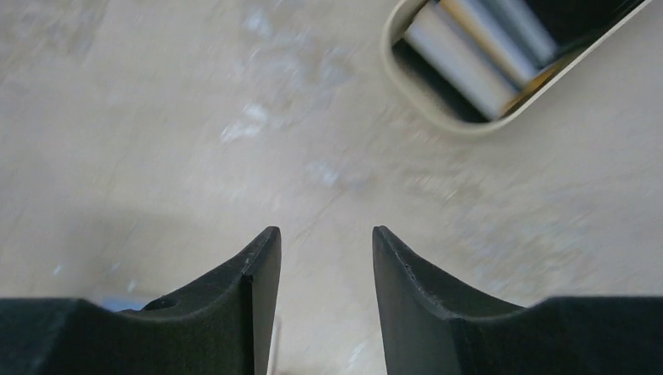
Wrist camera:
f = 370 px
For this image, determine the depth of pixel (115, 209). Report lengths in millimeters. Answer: 301mm
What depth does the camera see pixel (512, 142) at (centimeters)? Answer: 25.9cm
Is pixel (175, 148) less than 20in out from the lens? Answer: Yes
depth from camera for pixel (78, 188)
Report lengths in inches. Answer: 12.1in
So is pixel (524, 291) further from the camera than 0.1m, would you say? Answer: Yes
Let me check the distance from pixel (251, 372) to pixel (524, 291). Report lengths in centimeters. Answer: 22.1cm
